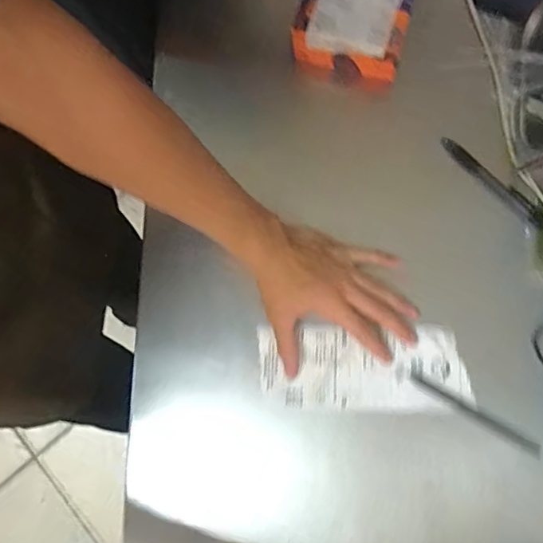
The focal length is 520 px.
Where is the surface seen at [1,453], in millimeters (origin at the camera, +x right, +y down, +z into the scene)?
(-653, 446, 1390)

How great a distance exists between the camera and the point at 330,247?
0.504 m

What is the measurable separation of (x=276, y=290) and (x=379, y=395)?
144 mm

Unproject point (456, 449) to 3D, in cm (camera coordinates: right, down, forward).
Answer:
(18.2, 17.3, 49.4)

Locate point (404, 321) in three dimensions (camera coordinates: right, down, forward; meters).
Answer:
(0.131, 0.049, 0.496)

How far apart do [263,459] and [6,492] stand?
1.073m

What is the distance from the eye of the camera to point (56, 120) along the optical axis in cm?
31.7

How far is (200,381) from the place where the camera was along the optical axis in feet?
1.764

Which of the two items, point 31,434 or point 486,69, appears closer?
point 486,69

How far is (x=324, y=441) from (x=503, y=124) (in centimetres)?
37.2

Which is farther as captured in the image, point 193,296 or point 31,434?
point 31,434

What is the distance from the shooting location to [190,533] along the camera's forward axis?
50.6 centimetres

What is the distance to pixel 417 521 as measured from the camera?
0.492m

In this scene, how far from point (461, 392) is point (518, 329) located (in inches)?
3.70

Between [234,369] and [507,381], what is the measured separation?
278 millimetres

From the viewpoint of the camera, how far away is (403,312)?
1.628 ft

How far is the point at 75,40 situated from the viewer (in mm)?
307

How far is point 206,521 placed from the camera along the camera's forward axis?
0.513 metres

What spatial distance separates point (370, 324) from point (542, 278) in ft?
0.597

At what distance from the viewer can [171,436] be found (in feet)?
1.739
